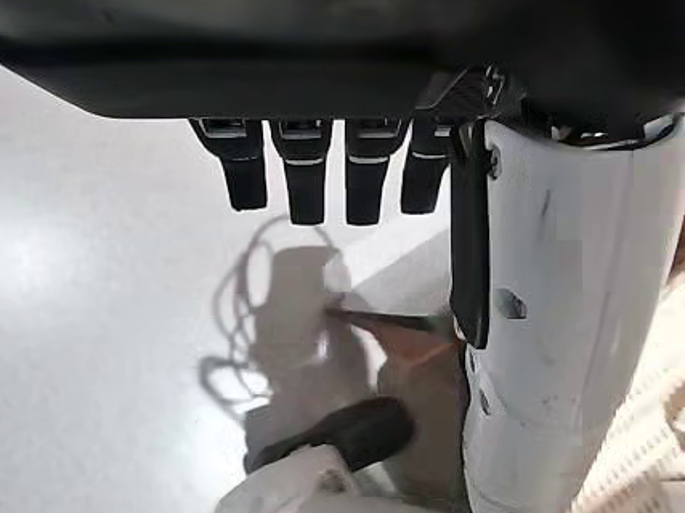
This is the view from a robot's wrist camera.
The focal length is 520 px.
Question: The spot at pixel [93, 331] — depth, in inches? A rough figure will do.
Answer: 22in or so.

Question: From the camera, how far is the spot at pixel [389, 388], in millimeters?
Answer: The spot at pixel [389, 388] sits about 578mm away.

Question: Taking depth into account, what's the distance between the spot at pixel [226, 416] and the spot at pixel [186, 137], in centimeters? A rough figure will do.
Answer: It comes to 31cm.

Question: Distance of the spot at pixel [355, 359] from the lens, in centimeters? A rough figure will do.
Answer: 58cm, roughly.

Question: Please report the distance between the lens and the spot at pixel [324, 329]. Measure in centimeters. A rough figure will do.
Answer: I'd estimate 58cm.

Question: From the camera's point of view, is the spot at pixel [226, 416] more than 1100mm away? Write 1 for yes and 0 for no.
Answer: 0

